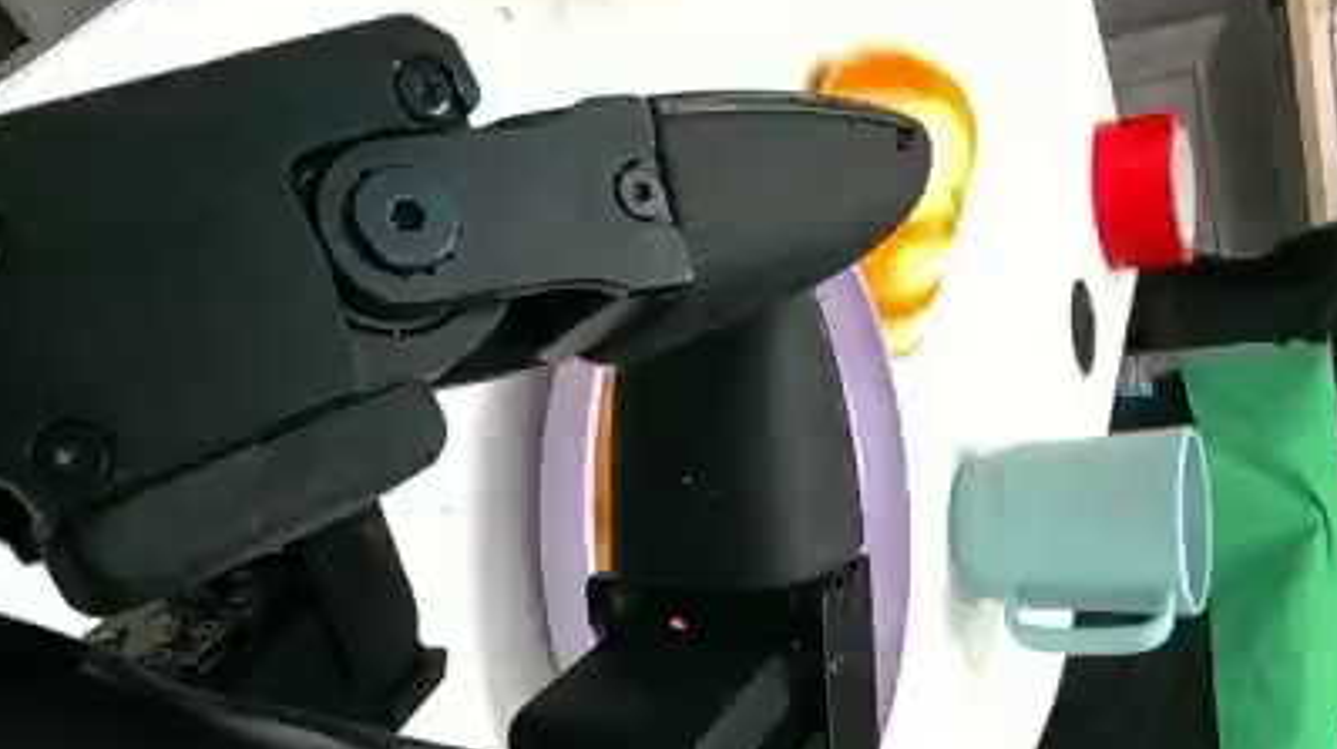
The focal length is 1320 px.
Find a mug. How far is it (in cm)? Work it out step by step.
Position in the image: (1096, 525)
Edge pixels: (952, 542), (1211, 542)
Apparent size = 1211 − 952 = 259 px
Physical size ≈ 11.1 cm
Distance from the camera = focal length × physical size / apparent size = 1320 × 11.1 / 259 = 56.6 cm
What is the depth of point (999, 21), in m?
0.628
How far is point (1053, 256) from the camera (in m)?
0.709
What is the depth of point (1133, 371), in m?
1.224
